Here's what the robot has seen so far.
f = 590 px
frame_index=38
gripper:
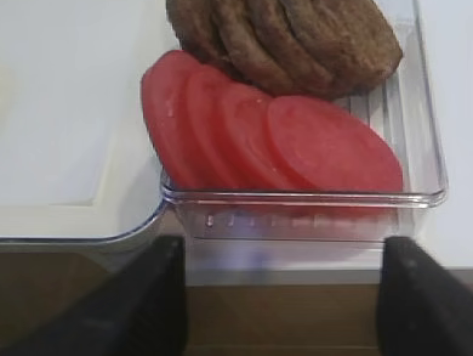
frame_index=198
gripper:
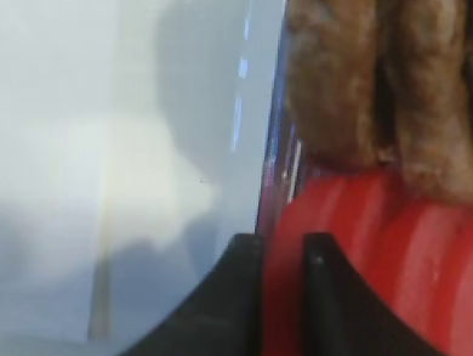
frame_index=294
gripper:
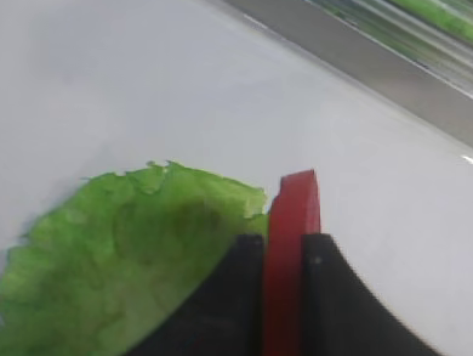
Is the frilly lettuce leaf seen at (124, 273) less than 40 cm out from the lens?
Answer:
yes
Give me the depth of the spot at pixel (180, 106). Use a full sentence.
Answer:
The spot at pixel (180, 106) appears at a camera distance of 24.5 cm.
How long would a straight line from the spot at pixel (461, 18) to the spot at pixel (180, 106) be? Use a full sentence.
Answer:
The real-world distance between the spot at pixel (461, 18) and the spot at pixel (180, 106) is approximately 11.4 cm.
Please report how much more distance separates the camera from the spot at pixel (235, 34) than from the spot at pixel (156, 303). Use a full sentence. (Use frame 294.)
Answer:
The distance from the camera to the spot at pixel (235, 34) exceeds that to the spot at pixel (156, 303) by 4.2 cm.
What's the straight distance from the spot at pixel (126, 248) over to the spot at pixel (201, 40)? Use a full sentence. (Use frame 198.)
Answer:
As the crow flies, the spot at pixel (126, 248) to the spot at pixel (201, 40) is 6.5 cm.
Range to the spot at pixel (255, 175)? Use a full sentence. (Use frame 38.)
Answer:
The spot at pixel (255, 175) is at a depth of 27.5 cm.
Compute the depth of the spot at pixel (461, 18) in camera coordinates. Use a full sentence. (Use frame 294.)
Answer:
By my estimate, the spot at pixel (461, 18) is 19.2 cm from the camera.
